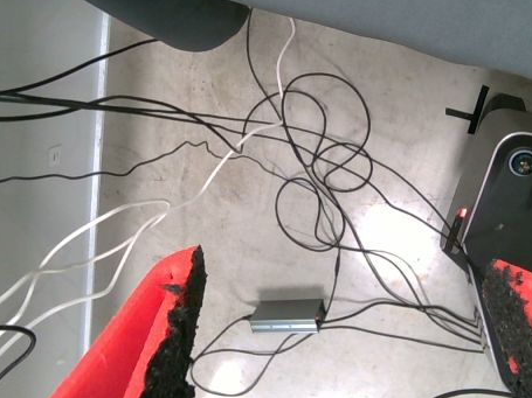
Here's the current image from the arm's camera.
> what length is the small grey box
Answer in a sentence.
The physical length of the small grey box comes to roughly 0.23 m.
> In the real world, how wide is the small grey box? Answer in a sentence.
Width-wise, the small grey box comes in at 0.10 m.
